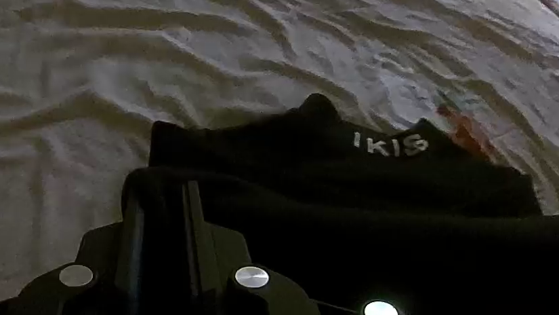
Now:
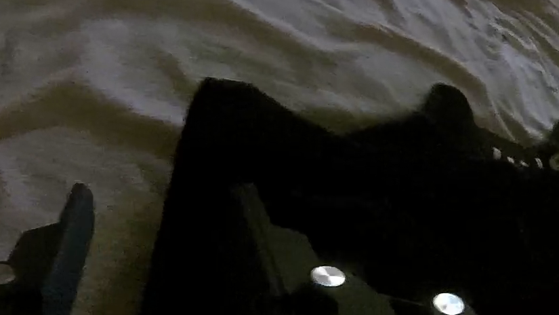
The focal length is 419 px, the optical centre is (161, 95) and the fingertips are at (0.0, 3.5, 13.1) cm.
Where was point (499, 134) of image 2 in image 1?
[364, 126]
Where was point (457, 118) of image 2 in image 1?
[322, 113]
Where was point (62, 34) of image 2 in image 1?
[78, 66]
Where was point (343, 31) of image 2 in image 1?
[251, 64]
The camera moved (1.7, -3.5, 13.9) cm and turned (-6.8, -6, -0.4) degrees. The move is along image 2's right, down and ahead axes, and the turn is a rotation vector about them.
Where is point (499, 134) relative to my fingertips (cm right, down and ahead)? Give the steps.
Same point in image 1: (364, 126)
Lens distortion: too large to triangulate
Estimated depth ≈ 18.8 cm
Right of the camera ≈ 20.2 cm
Down from the camera ≈ 2.3 cm
From the fingertips = (right, down, depth) - fingertips = (20.2, 2.3, 18.8) - (0.0, 3.5, 13.1) = (20.2, -1.2, 5.7) cm
Between the fingers? no
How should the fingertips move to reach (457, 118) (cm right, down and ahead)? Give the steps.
Same point in image 1: (322, 113)
Lens distortion: too large to triangulate
Estimated depth ≈ 17.3 cm
Right of the camera ≈ 15.0 cm
Down from the camera ≈ 1.2 cm
From the fingertips = (right, down, depth) - fingertips = (15.0, 1.2, 17.3) - (0.0, 3.5, 13.1) = (15.0, -2.3, 4.2) cm
Between the fingers? no
